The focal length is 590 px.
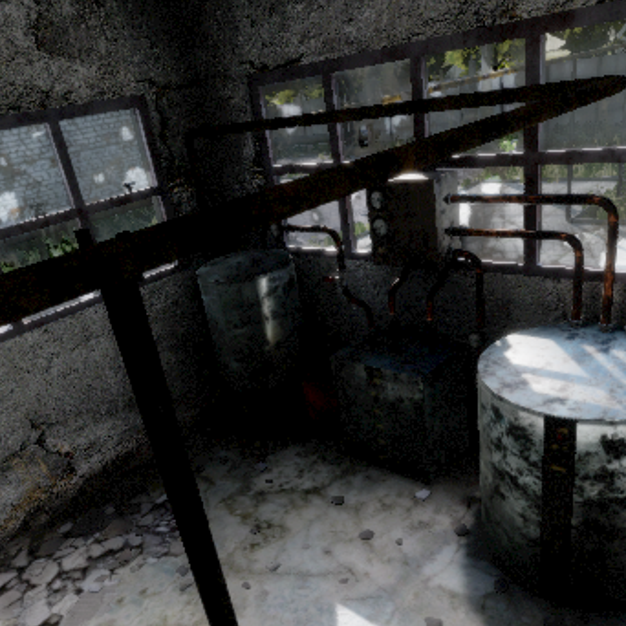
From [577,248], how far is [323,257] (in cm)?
370

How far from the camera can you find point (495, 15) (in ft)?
19.7

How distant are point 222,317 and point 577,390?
4918 millimetres

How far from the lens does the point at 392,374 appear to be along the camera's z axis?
23.4ft

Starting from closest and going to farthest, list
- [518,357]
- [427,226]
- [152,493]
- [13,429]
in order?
[518,357], [427,226], [13,429], [152,493]

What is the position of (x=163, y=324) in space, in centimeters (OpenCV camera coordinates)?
(-231, 24, 904)

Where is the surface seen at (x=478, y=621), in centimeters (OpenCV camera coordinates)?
(161, 302, 542)

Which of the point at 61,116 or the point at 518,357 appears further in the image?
the point at 61,116

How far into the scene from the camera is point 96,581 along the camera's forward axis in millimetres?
6643

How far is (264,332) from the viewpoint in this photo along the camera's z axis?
8375 millimetres

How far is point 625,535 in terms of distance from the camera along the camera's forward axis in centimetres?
498

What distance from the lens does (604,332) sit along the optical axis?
6047 millimetres

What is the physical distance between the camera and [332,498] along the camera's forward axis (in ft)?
24.4

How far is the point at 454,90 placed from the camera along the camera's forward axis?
41270 mm

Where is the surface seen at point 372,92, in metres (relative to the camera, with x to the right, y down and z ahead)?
(4.37, -15.95, 45.54)

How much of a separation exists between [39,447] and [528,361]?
20.7ft

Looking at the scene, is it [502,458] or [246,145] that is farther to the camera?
[246,145]

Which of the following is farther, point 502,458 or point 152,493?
point 152,493

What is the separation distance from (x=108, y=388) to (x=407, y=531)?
15.4ft

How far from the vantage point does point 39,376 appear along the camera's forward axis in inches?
302

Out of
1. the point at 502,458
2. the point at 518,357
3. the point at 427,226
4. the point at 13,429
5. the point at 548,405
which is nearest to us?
the point at 548,405

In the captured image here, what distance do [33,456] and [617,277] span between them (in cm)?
744

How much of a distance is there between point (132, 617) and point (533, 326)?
5.57 m
